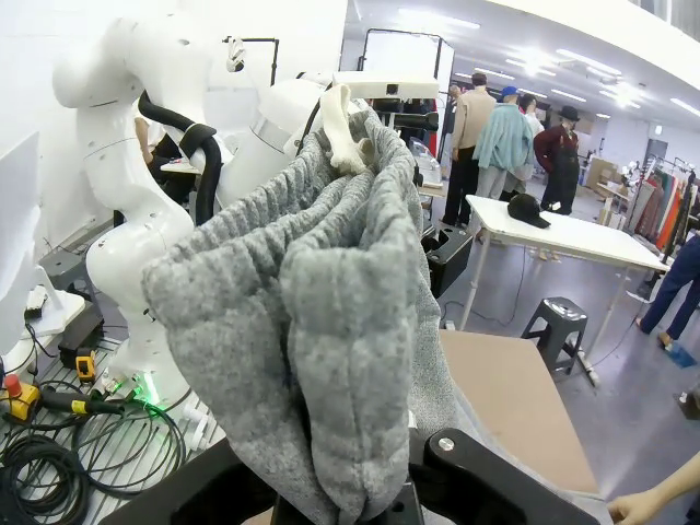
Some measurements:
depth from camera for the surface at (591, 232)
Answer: 198 centimeters
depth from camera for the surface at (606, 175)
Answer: 526 centimeters
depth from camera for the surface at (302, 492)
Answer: 8 centimeters
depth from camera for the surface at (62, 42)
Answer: 200 centimeters
